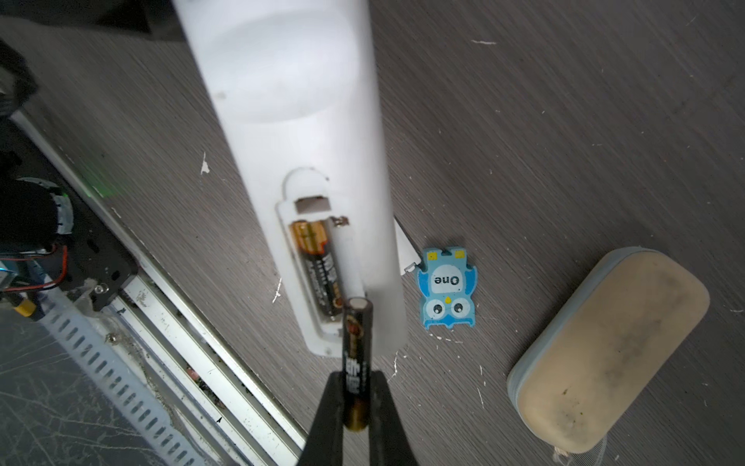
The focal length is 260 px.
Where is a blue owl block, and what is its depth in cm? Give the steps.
Position in the image: (446, 275)
Edges: (420, 289), (475, 286)
Size in the image = √((475 - 420)² + (289 - 286)²) = 55 px
Physical size ≈ 5.1 cm
Distance from the camera = focal length × physical size / size in the image = 260 × 5.1 / 55 = 24.1 cm
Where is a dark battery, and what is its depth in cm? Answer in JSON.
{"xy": [358, 308], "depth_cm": 8.4}
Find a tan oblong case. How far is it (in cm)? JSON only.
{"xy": [637, 305], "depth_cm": 21.1}
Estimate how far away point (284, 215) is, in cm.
8.7
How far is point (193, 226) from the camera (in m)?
0.266
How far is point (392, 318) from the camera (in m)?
0.103
